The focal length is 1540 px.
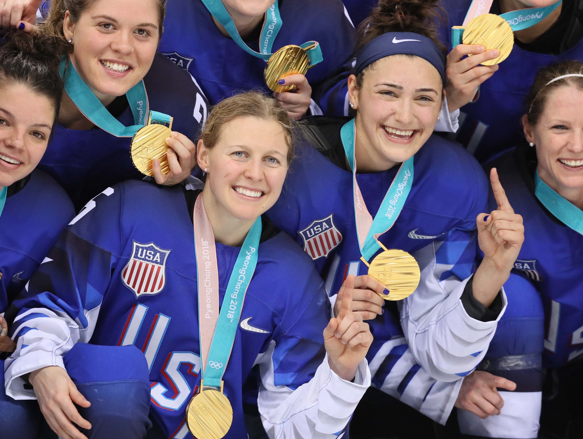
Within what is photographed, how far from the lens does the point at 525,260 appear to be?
235 inches

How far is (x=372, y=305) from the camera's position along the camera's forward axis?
5.00 meters

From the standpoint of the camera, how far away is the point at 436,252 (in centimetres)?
581

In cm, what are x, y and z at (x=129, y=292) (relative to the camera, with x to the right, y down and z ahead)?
(-52, 24, 498)

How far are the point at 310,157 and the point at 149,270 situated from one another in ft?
3.20

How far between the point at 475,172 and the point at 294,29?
40.0 inches

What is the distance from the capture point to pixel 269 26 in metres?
6.07

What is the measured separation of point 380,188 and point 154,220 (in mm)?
1039

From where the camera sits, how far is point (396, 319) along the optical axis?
20.0 ft

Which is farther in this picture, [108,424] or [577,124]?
[577,124]

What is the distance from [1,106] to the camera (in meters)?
4.70

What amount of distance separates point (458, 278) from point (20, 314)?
178cm

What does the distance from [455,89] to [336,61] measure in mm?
959

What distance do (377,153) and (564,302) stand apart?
97 cm

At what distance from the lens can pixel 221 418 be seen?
4.87m

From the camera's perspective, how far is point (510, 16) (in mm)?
5901

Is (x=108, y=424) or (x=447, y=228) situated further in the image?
(x=447, y=228)

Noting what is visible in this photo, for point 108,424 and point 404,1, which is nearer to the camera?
point 108,424

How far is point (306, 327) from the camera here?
16.8ft

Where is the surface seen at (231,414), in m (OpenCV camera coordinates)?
(-0.19, 0.62, 4.89)

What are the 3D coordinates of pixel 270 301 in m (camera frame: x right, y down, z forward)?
(-0.07, 0.27, 5.11)
